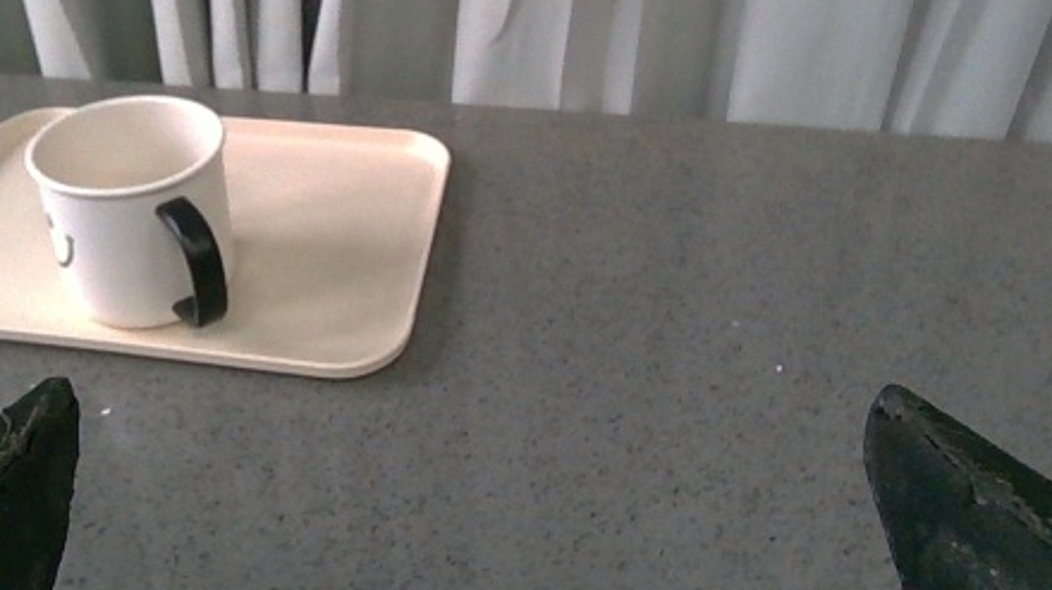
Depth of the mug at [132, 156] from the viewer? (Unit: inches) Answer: The depth is 20.1 in.
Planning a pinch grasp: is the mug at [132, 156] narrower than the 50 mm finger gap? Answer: no
